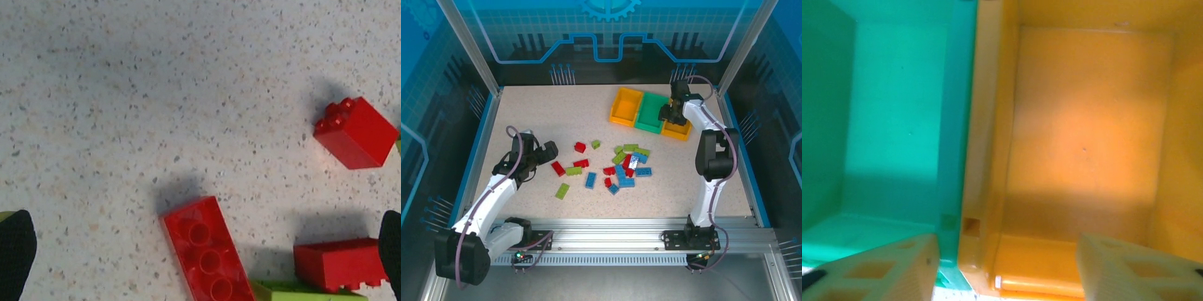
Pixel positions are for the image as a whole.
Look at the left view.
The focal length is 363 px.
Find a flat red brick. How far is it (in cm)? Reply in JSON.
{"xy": [207, 266], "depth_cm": 19.8}
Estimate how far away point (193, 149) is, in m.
0.23
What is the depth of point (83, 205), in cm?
20.3
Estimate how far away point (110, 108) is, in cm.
22.1
